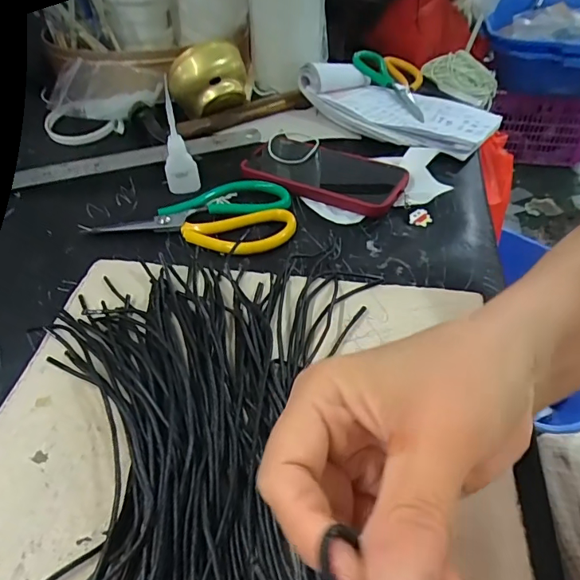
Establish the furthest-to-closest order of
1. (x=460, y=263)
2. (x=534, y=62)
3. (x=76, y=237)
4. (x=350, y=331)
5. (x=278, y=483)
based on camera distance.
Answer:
1. (x=534, y=62)
2. (x=76, y=237)
3. (x=460, y=263)
4. (x=350, y=331)
5. (x=278, y=483)

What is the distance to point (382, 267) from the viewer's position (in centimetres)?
40.0

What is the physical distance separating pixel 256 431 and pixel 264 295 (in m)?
0.109

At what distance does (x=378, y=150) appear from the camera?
541 millimetres

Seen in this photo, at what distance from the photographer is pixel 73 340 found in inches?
12.54

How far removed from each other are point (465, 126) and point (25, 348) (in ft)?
1.747

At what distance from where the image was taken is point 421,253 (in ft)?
1.346

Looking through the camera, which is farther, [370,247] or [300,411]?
[370,247]

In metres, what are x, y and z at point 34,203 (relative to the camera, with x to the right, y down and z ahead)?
(-0.262, -0.089, 0.485)

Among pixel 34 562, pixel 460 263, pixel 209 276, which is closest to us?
pixel 34 562

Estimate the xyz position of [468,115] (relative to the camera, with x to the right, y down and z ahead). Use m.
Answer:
(0.228, -0.222, 0.603)

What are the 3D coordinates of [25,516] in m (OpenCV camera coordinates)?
(-0.135, 0.116, 0.242)

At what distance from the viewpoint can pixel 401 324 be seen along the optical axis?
0.327 metres

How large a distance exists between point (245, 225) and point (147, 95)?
25.6 centimetres

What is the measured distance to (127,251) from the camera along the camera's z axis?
0.431 meters

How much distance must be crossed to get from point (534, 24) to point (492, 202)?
1.370 meters

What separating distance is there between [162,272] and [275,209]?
0.467 feet

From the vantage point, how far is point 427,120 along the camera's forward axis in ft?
1.910

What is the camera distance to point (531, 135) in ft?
6.876

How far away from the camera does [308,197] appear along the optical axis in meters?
0.477

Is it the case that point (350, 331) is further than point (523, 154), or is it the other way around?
point (523, 154)

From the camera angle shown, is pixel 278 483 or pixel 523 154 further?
pixel 523 154

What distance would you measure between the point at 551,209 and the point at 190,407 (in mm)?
1949
